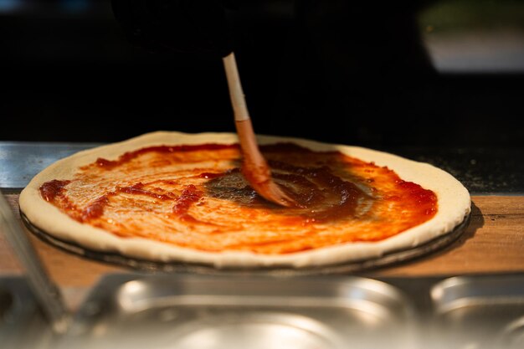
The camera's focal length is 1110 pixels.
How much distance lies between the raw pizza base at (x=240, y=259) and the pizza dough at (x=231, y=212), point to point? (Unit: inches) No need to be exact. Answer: 4
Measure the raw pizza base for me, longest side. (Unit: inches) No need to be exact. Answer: 13
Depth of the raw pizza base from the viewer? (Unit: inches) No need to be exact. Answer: 30
